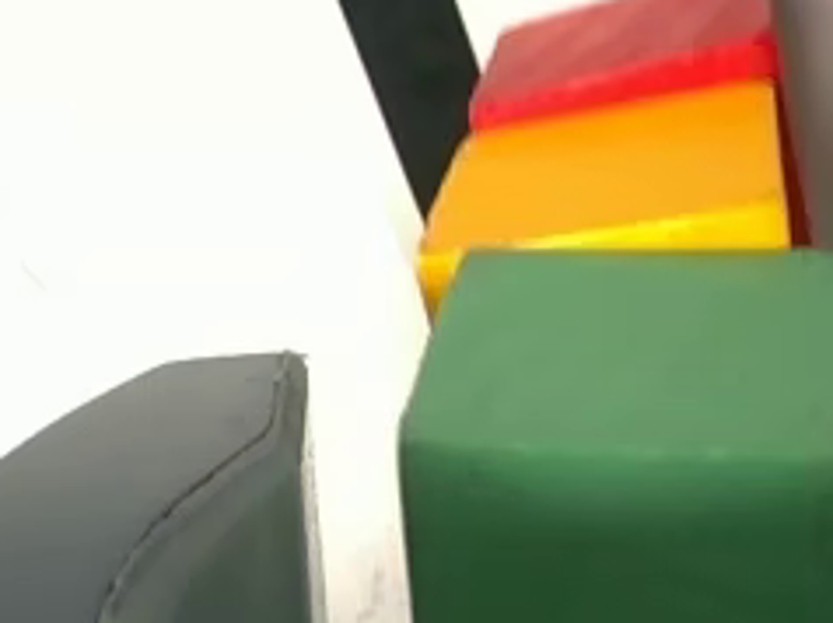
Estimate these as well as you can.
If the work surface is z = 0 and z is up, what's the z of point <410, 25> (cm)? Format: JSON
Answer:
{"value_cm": 0}
